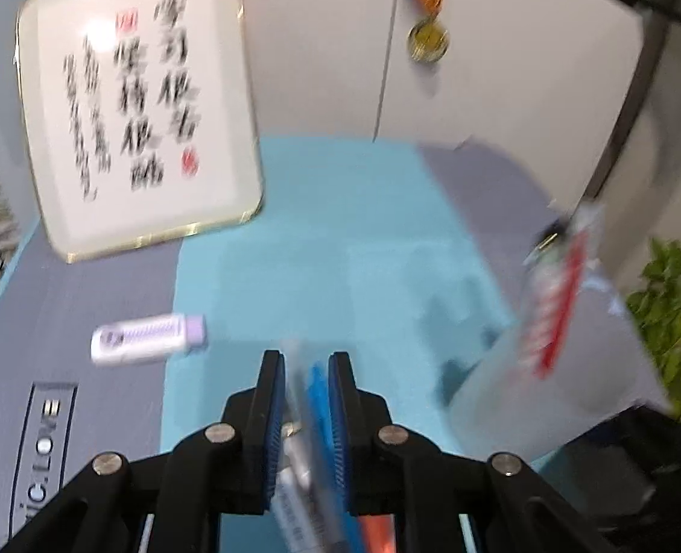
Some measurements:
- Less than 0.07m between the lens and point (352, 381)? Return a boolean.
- false
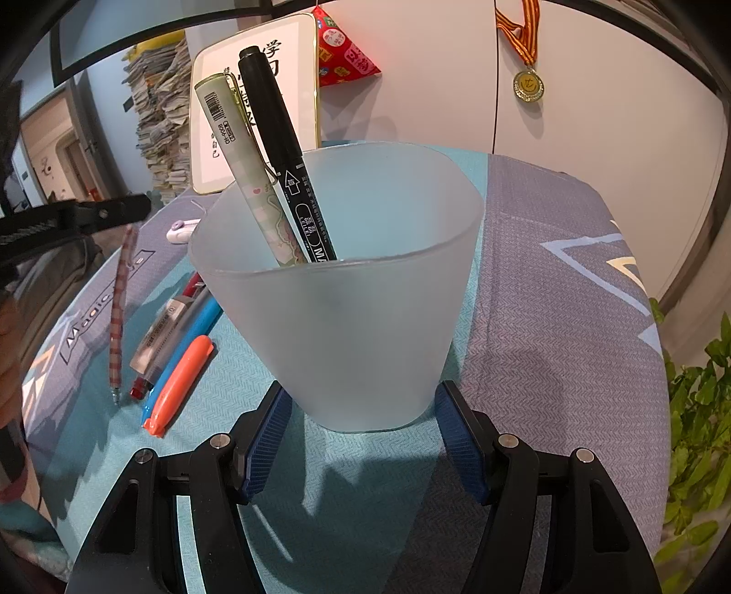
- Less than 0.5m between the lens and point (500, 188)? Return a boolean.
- true
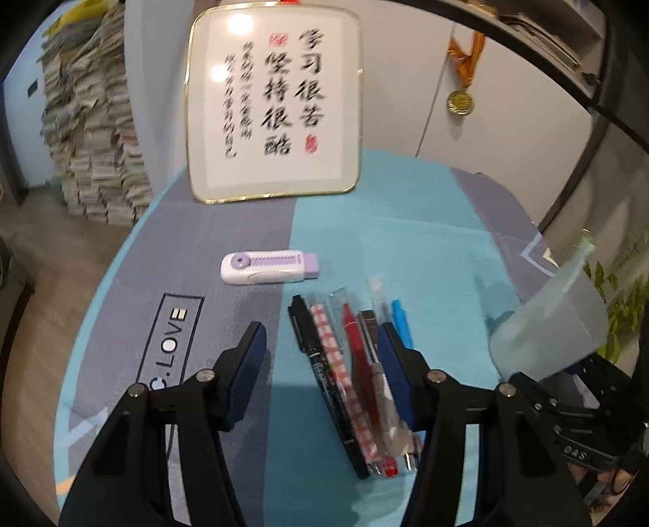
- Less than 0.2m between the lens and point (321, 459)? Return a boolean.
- true
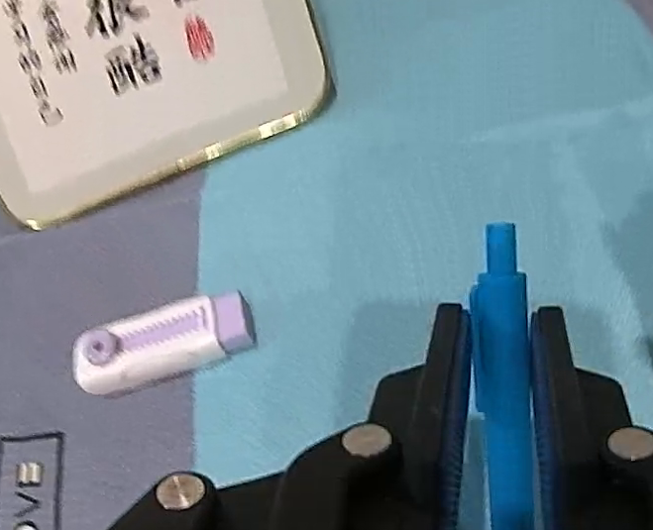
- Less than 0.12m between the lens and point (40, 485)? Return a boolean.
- false
